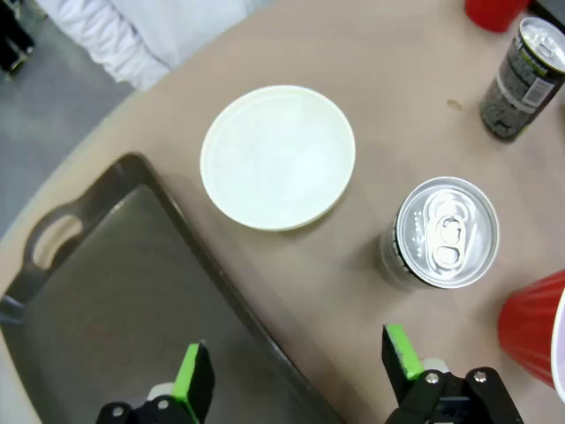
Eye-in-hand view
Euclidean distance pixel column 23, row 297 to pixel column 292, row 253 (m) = 0.279
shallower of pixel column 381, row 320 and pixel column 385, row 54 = pixel column 381, row 320
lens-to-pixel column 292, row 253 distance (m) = 0.250
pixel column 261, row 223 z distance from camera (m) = 0.208
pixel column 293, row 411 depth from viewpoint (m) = 0.202
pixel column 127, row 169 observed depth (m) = 0.251
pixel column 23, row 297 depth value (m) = 0.251
